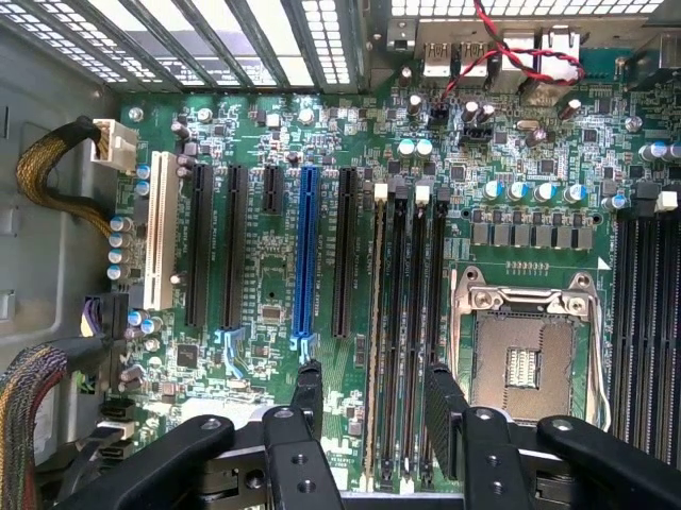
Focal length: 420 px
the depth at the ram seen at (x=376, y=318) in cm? 22.3 centimetres.
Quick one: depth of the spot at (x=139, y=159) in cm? 24.0 centimetres.
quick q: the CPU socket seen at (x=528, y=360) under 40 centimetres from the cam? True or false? True.
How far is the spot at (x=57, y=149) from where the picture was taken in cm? 17.5 centimetres.
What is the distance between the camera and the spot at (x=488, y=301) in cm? 21.5 centimetres.
